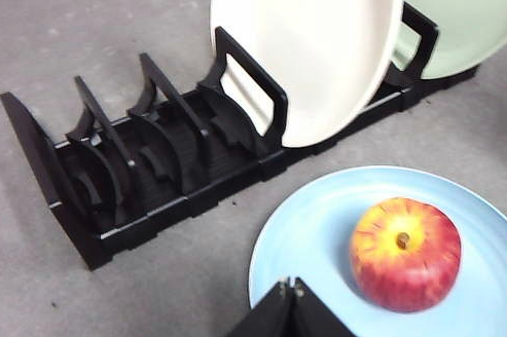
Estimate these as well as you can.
Quick check: width of the apple at (x=406, y=253)? In m, please. Tell me briefly.
Answer: Around 0.068 m, I'd say.
What depth would a depth sensor at the camera report for the apple at (x=406, y=253)? In m, please. Tell me briefly.
Answer: Maybe 0.286 m.
